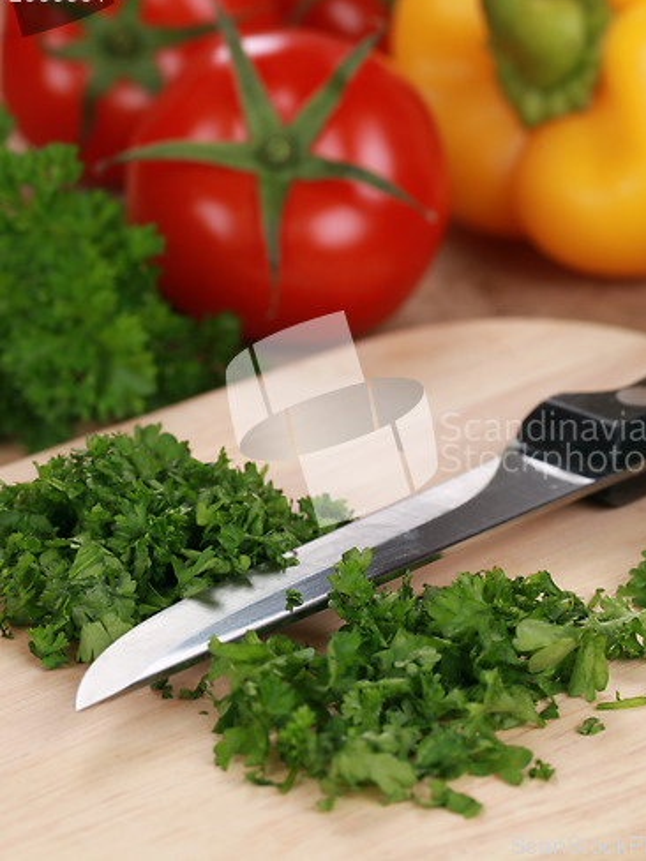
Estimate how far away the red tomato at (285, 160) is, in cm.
65.3
